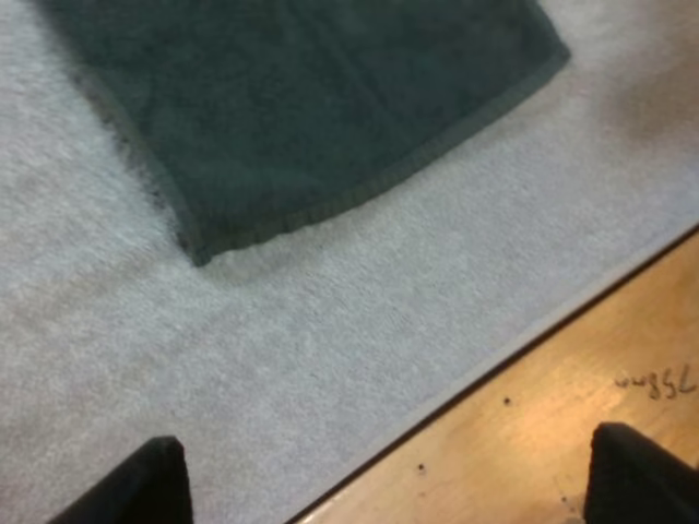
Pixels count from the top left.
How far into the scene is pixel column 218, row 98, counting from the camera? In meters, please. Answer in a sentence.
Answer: Looking through the camera, pixel column 218, row 98 is about 0.357m away.
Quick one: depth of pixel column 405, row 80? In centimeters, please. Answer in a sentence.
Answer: Pixel column 405, row 80 lies at roughly 39.8cm from the camera.
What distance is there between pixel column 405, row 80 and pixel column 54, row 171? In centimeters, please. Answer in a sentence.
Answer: The distance separating pixel column 405, row 80 and pixel column 54, row 171 is roughly 20.1cm.
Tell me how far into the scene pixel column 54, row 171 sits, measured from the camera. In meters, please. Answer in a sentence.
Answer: The estimated depth of pixel column 54, row 171 from the camera is 0.325m.
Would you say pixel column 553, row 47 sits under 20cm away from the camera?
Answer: No
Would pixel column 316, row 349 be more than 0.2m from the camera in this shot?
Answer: Yes
